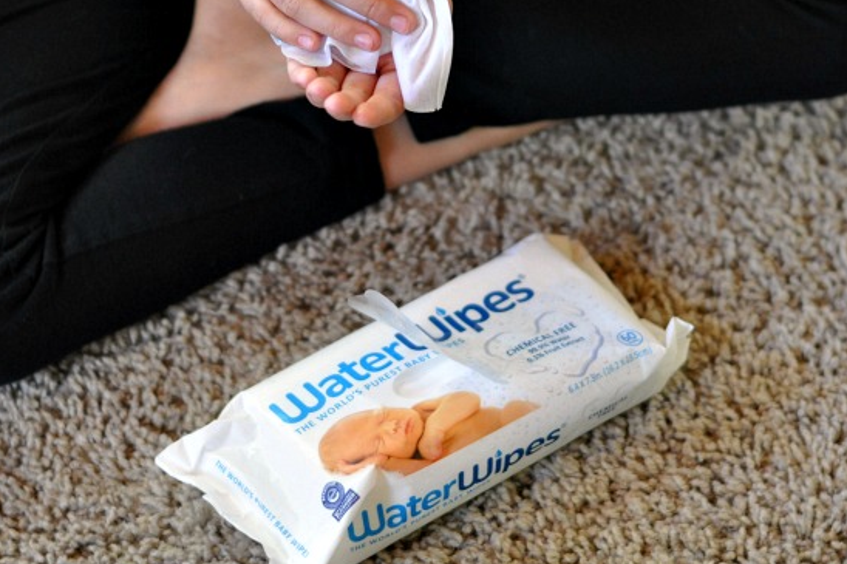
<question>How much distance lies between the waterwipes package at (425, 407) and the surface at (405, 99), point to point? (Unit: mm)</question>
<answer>129 mm</answer>
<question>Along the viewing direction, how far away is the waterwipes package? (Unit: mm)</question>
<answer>805 mm</answer>
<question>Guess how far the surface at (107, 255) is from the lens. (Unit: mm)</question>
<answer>861 mm</answer>
